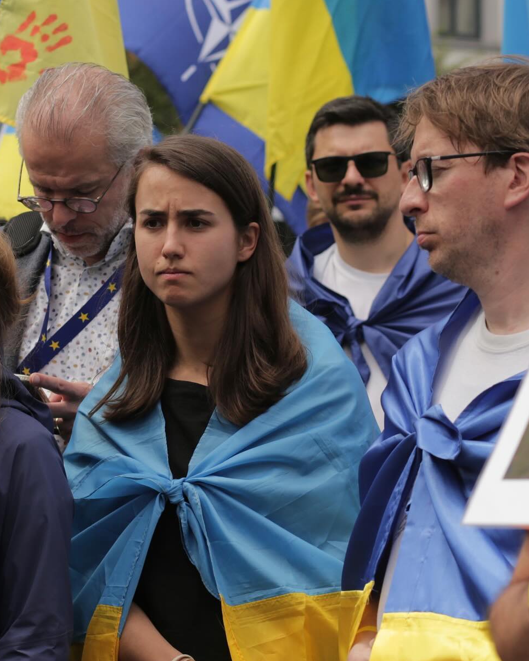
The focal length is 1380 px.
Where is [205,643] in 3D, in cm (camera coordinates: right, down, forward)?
(-13, 71, 314)

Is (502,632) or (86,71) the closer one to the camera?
(502,632)

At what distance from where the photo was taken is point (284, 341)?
11.0 feet

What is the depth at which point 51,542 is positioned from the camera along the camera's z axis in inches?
114

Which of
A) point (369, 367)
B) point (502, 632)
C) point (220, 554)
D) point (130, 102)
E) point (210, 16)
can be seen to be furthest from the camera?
point (210, 16)

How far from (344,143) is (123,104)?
1445 mm

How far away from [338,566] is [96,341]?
102 centimetres

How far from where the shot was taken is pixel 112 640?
3.11 meters

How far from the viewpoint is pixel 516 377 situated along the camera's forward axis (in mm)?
2575

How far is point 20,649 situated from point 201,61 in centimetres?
500

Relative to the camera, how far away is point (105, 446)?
3.32m

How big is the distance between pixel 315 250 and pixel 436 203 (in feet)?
8.93

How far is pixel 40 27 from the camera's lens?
197 inches

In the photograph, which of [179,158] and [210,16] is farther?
[210,16]

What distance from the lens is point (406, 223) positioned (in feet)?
16.9

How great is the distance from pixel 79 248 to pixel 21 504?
1088 millimetres

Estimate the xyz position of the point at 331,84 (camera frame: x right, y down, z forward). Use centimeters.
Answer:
(29, -105, 587)

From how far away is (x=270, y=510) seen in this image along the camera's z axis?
3.15 metres

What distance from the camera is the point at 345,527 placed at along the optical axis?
10.5 ft

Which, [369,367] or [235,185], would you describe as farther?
[369,367]

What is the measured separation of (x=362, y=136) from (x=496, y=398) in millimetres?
2652

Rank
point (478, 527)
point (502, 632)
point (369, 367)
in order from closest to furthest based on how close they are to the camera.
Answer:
1. point (502, 632)
2. point (478, 527)
3. point (369, 367)

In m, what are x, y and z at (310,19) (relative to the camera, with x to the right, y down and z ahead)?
(0.20, -1.33, 5.89)
